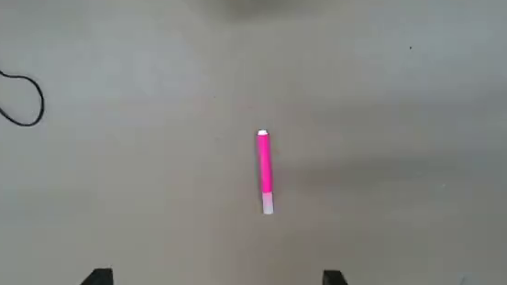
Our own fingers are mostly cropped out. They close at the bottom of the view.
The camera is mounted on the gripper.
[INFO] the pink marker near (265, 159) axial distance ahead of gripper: 16 in
